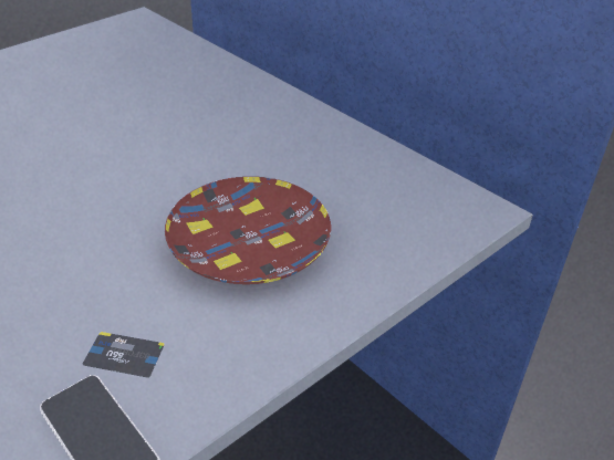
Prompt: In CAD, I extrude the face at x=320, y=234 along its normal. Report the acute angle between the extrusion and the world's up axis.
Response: 35 degrees.

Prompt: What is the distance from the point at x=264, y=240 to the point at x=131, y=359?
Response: 269 mm.

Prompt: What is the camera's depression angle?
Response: 40 degrees.

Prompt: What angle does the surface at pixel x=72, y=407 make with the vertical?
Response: 90 degrees.

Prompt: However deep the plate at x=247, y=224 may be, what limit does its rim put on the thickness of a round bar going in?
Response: 233 mm.

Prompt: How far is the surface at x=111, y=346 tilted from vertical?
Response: 90 degrees.

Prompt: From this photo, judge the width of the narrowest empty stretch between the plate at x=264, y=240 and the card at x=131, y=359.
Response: 105 mm.

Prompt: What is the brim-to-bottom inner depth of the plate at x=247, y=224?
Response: 28 mm.

